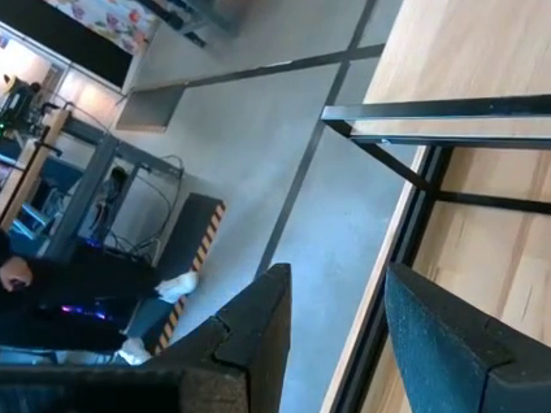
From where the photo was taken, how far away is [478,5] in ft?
0.925

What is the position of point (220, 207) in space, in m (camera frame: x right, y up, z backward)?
(-0.319, -0.005, -2.513)

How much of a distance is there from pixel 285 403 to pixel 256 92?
6.209ft

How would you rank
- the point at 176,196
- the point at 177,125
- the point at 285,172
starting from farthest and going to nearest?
1. the point at 177,125
2. the point at 176,196
3. the point at 285,172

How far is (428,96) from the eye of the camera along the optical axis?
0.931 feet

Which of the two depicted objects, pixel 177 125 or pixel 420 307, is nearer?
pixel 420 307

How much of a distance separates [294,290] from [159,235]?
1.476 meters

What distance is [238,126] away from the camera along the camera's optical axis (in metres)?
2.753

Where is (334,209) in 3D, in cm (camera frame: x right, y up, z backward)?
(25.4, -1.4, -178.3)

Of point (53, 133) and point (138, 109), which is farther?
point (138, 109)

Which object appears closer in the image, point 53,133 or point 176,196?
point 53,133

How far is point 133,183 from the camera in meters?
3.206

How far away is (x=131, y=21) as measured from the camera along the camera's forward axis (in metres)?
5.161

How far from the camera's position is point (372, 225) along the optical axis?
1.588 meters

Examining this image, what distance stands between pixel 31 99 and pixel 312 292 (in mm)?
2460

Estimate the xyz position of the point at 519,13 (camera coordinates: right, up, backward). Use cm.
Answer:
(15.4, 12.2, -25.5)

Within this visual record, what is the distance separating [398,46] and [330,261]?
1406mm

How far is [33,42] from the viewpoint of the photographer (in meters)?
4.583

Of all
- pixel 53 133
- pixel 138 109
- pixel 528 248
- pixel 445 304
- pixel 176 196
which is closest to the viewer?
pixel 445 304

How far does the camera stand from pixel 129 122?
15.298 feet

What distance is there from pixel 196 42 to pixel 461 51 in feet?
13.224

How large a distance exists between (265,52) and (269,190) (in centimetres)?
117.9

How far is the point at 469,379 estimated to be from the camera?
0.062 m
